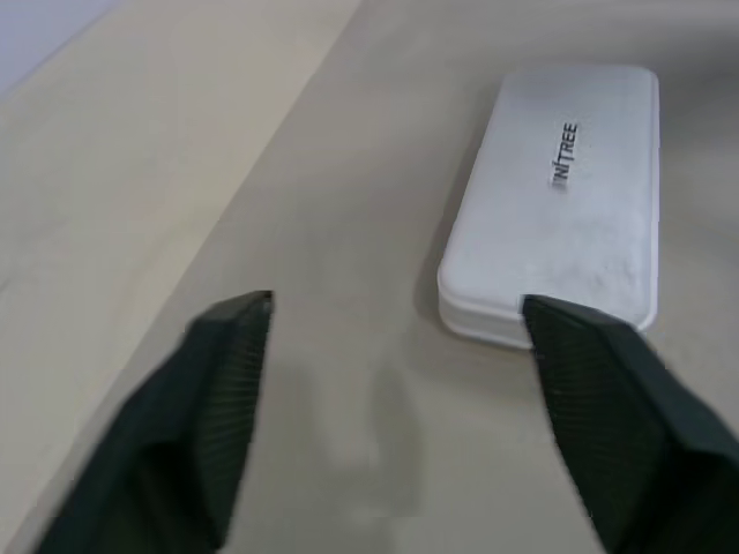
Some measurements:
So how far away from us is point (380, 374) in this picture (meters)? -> 0.225
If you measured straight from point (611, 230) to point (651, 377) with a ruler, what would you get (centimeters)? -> 17.1
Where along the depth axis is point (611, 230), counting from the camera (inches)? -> 8.4
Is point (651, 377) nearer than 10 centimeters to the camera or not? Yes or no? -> Yes
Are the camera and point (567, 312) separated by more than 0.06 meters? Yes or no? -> Yes
